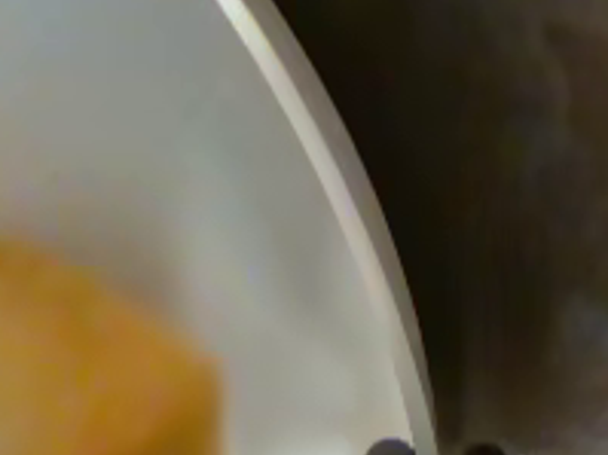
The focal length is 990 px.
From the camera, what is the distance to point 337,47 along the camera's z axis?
101mm

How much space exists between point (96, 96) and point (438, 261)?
4.1 centimetres

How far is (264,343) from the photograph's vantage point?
0.112 metres

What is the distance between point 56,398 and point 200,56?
3.7cm

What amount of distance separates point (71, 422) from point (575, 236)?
0.053 meters

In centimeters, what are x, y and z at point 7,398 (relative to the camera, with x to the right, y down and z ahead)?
(-2.9, 1.6, 10.4)

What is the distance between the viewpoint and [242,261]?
0.110 meters

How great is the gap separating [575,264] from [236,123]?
3.8 cm

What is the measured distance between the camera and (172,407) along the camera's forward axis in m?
0.111

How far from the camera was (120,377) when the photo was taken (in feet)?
0.363

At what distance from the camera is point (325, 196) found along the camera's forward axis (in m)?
0.103

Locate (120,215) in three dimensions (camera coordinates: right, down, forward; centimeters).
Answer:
(-2.0, -0.2, 11.5)

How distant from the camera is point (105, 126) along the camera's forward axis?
0.111m

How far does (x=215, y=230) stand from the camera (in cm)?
11.1

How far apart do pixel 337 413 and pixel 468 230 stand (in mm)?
25

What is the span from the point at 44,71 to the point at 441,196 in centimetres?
4.6

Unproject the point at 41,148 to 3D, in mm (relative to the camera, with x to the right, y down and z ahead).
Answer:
(-29, -9, 116)

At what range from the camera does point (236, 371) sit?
0.377ft
